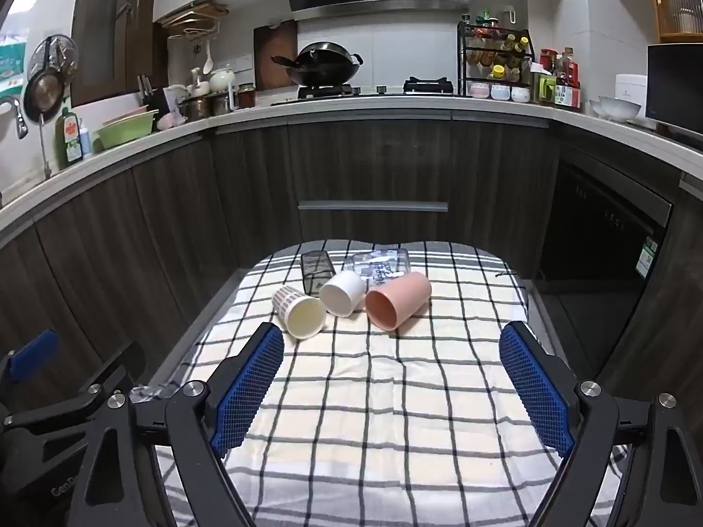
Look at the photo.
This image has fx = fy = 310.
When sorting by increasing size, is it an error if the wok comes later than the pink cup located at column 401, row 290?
no
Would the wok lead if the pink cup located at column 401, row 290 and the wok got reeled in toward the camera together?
no
